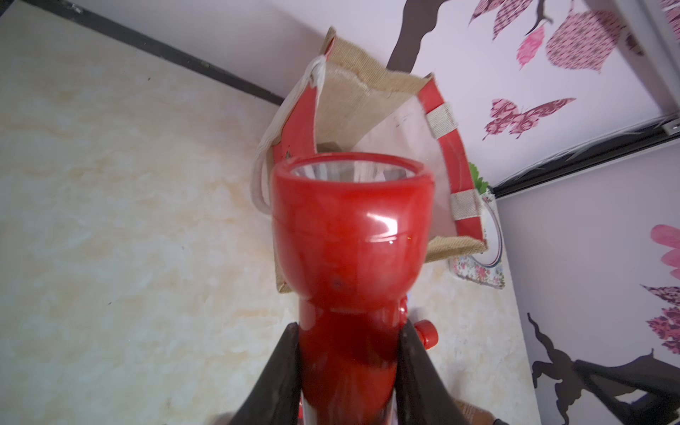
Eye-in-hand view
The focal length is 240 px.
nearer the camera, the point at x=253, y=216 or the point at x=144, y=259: The point at x=144, y=259.
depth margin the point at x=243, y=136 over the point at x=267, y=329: 6.4cm.
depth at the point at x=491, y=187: 88.4cm.
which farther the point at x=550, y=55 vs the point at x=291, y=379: The point at x=550, y=55.
